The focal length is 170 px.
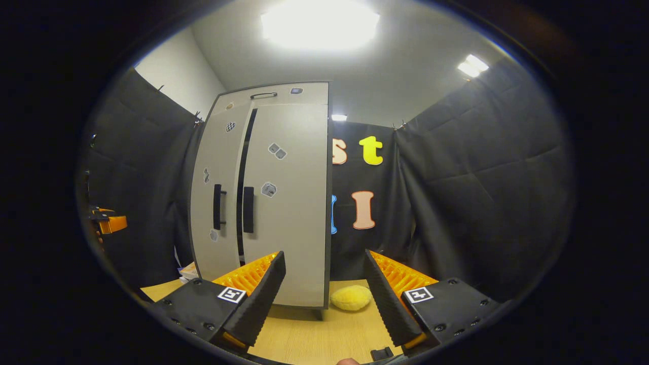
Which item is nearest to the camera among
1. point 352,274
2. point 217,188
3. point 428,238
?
point 217,188

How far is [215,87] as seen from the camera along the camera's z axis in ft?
5.431

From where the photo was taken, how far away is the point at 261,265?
110 millimetres

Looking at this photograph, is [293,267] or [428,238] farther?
[428,238]

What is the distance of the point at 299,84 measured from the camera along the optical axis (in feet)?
1.796

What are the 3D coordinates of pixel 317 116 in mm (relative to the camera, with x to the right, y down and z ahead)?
(-23, -258, 481)

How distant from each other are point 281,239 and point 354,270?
88.6cm

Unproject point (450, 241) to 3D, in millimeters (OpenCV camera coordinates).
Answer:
(670, 333, 621)

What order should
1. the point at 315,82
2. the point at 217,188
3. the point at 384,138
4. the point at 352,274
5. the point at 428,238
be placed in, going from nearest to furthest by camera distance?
the point at 217,188 < the point at 315,82 < the point at 428,238 < the point at 352,274 < the point at 384,138

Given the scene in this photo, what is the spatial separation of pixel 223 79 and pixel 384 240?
10.310ft

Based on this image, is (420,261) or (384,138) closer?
(420,261)

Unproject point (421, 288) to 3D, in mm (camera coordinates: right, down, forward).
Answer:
(55, 66, 62)

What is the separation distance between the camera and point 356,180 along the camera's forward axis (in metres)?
1.158

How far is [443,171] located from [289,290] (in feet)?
3.168

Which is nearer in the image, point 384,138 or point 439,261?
point 439,261

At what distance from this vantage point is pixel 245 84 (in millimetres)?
1829

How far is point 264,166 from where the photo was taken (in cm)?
43.1

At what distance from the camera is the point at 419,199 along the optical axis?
93.4cm

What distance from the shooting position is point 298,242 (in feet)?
1.392

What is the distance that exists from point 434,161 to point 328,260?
33.88 inches

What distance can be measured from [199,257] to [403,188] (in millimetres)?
1275

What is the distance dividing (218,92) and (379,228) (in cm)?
312.6

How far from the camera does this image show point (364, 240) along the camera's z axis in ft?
3.569
